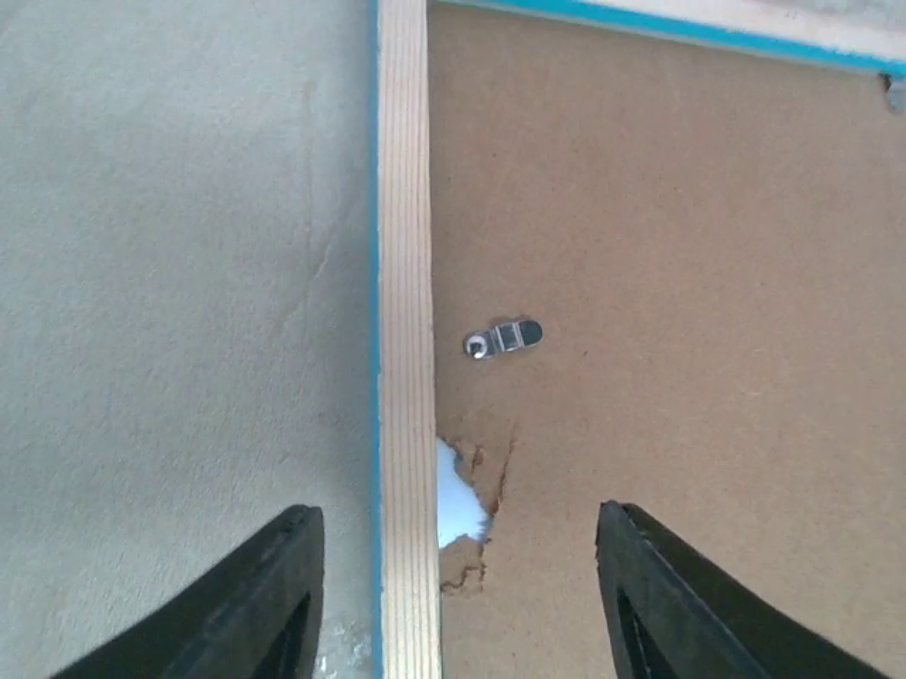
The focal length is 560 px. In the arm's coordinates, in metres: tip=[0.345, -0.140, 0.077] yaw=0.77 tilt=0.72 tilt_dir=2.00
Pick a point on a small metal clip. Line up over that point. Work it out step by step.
Small metal clip: at (511, 335)
Where the gripper would land: (405, 513)
Gap right in the image ≈ 0.032 m
Gap up in the image ≈ 0.051 m
Image right, in the arm's axes = (cos(yaw), sin(yaw)) = (cos(0.77), sin(0.77)) = (0.718, 0.696)
Image up, in the arm's axes = (-sin(yaw), cos(yaw)) = (-0.696, 0.718)
Move = gap right · image right + gap up · image up = 0.032 · (0.718, 0.696) + 0.051 · (-0.696, 0.718) = (-0.013, 0.059) m
Target = tip + move = (0.345, -0.140) + (-0.013, 0.059) = (0.332, -0.081) m
Length of the move = √((-0.013)² + 0.059²) = 0.060 m
Already lined up (within 0.02 m)? 0.060 ≥ 0.02, so no
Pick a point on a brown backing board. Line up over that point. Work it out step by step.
Brown backing board: at (690, 208)
Where the gripper would land: (405, 513)
Gap right in the image ≈ 0.102 m
Gap up in the image ≈ 0.101 m
Image right, in the arm's axes = (cos(yaw), sin(yaw)) = (cos(0.77), sin(0.77)) = (0.718, 0.696)
Image up, in the arm's axes = (-sin(yaw), cos(yaw)) = (-0.696, 0.718)
Move = gap right · image right + gap up · image up = 0.102 · (0.718, 0.696) + 0.101 · (-0.696, 0.718) = (0.003, 0.144) m
Target = tip + move = (0.345, -0.140) + (0.003, 0.144) = (0.348, 0.004) m
Length of the move = √(0.003² + 0.144²) = 0.144 m
Already lined up (within 0.02 m)? 0.144 ≥ 0.02, so no
